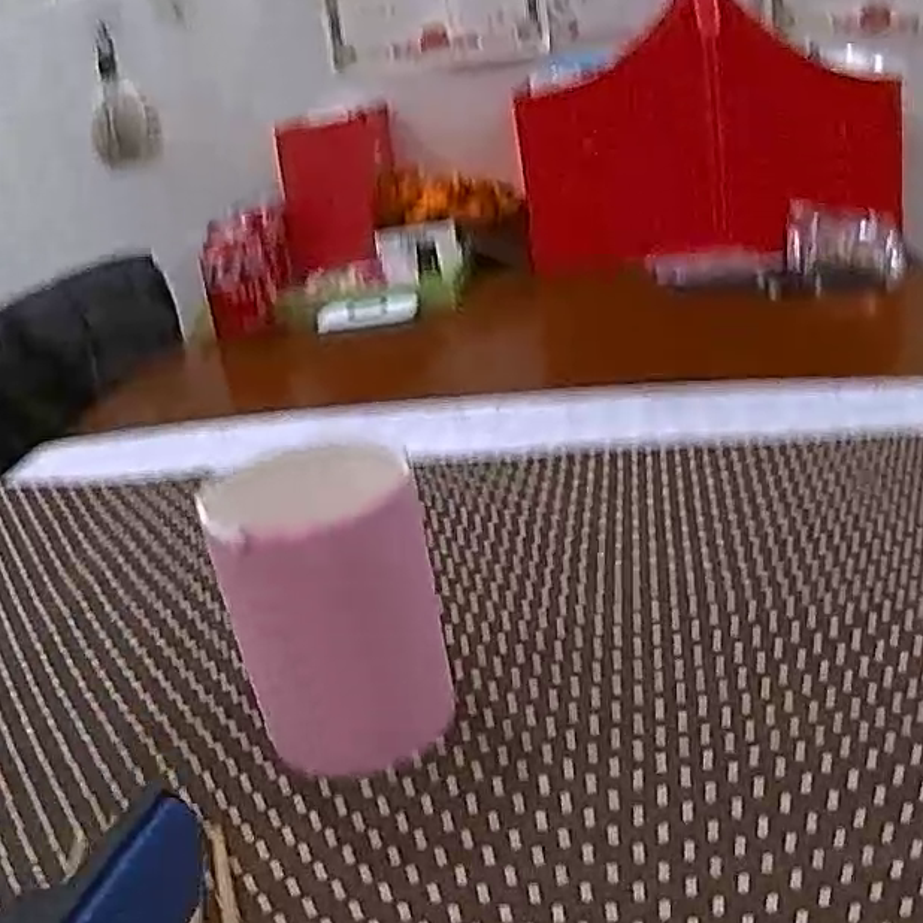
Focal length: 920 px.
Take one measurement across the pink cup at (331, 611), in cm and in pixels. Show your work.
True span ≈ 7.5 cm
Edge pixels: (236, 640), (433, 581)
Apparent span = sqrt((433 - 236)^2 + (640 - 581)^2) = 206 px
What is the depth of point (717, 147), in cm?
87.6
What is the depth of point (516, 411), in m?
0.618
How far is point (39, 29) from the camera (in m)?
0.990
